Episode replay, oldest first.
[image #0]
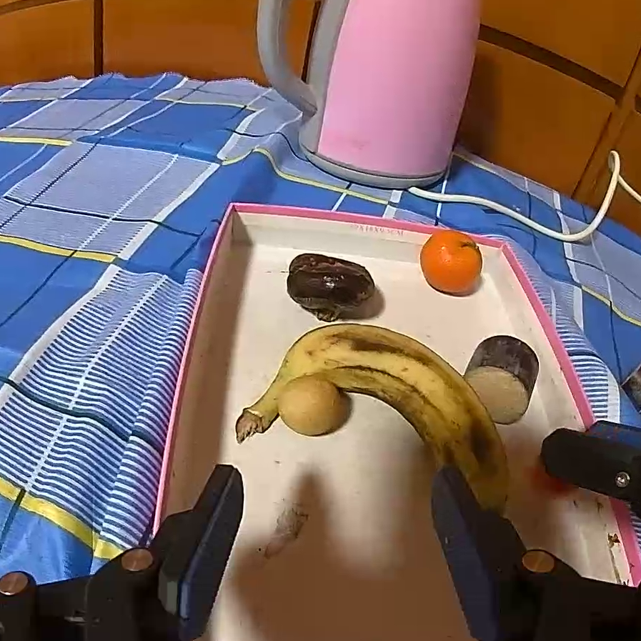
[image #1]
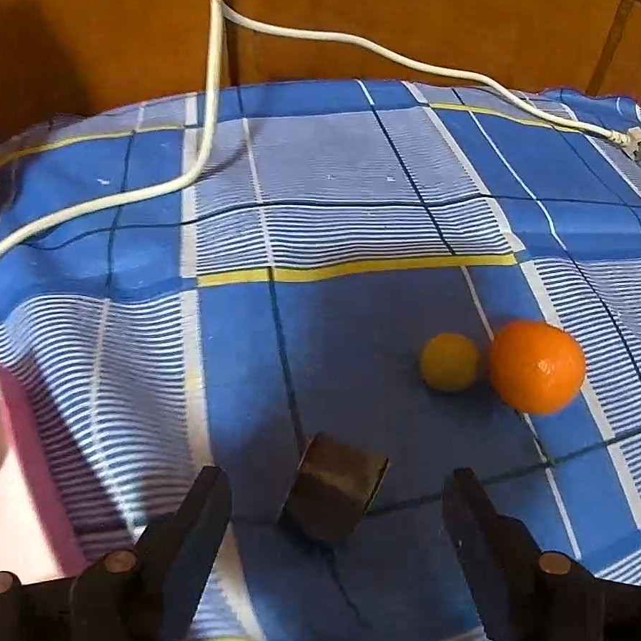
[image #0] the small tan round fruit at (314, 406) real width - 29 mm
